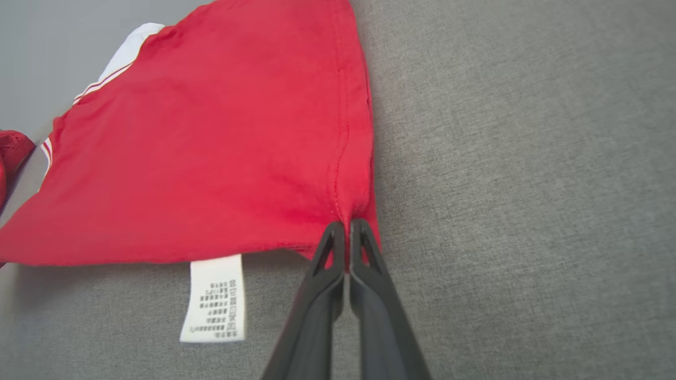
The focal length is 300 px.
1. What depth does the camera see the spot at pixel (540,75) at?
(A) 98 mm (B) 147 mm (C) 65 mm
(B)
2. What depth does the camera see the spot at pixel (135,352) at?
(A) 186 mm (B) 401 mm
(A)
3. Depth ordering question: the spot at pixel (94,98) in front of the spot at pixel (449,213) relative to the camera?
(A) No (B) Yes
(A)
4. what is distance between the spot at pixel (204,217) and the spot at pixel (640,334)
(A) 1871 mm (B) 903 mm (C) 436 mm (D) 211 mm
(D)
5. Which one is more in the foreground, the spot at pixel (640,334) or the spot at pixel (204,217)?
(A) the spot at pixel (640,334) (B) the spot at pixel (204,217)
(A)
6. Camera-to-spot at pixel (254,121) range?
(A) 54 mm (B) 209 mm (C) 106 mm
(B)
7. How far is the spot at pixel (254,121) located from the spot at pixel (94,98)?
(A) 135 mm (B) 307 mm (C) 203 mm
(B)
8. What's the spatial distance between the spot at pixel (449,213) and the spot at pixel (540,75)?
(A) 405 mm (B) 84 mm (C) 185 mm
(B)
